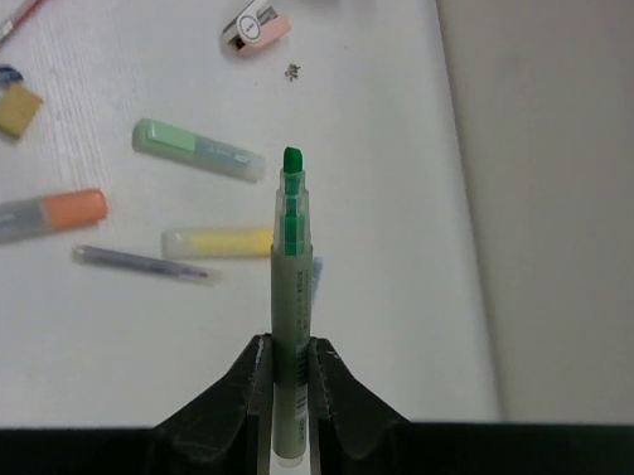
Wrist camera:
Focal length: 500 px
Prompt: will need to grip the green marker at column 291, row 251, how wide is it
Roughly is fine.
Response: approximately 1 centimeter

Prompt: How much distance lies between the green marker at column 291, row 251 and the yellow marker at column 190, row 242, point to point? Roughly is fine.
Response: approximately 30 centimeters

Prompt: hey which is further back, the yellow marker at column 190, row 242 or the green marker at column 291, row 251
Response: the yellow marker

